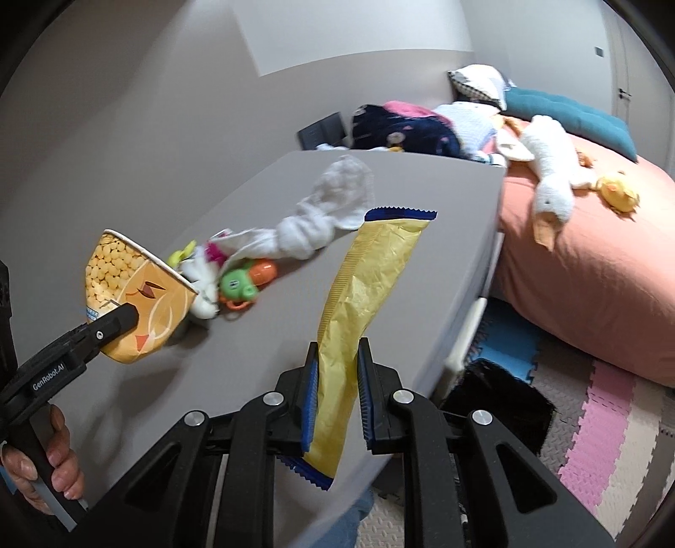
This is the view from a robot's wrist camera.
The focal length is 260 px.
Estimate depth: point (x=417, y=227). approx. 5.3 inches
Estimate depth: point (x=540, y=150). approx. 25.4 inches
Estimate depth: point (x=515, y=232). approx. 24.9 inches
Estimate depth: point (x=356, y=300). approx. 4.7 inches
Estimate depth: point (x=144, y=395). approx. 8.5 inches
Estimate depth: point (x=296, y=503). approx. 5.0 inches
